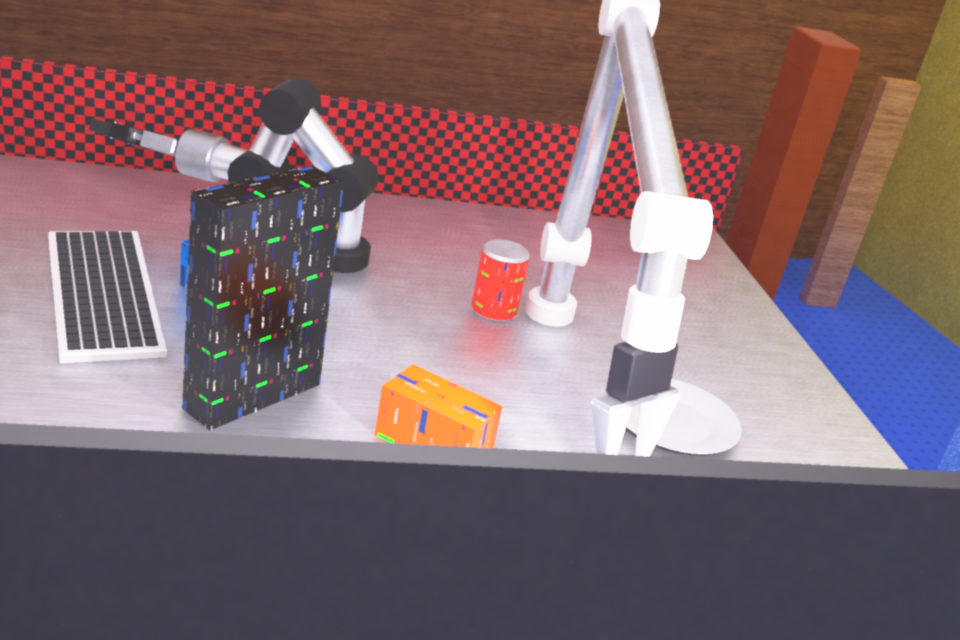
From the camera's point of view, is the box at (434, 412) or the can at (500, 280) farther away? the can
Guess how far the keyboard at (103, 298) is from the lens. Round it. 1.4 metres
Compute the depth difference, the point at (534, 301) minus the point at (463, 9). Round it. -1.9 metres
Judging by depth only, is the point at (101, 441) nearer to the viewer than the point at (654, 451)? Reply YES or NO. YES
